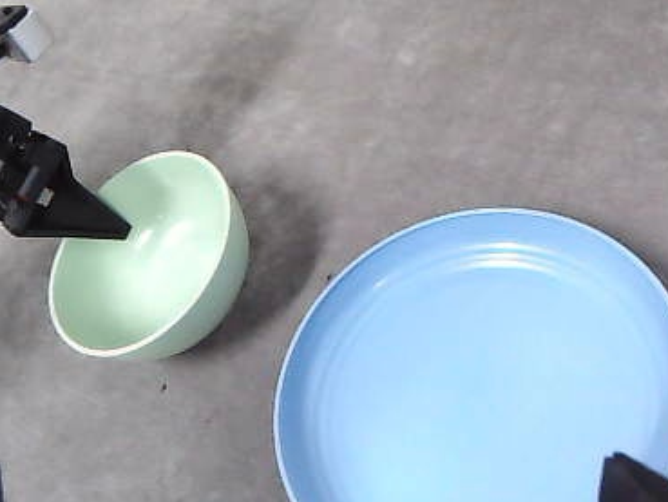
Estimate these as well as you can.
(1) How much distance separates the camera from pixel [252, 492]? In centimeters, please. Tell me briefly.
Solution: Pixel [252, 492] lies at roughly 42.6 cm from the camera.
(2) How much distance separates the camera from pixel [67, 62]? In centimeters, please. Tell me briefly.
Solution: Pixel [67, 62] lies at roughly 71.8 cm from the camera.
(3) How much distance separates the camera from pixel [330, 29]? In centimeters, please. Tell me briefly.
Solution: Pixel [330, 29] lies at roughly 59.5 cm from the camera.
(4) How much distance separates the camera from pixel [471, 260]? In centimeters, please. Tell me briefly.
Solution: Pixel [471, 260] lies at roughly 43.6 cm from the camera.
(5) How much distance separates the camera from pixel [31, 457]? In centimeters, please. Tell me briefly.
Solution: Pixel [31, 457] lies at roughly 49.8 cm from the camera.
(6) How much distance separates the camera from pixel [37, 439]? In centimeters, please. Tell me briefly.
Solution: Pixel [37, 439] lies at roughly 50.5 cm from the camera.
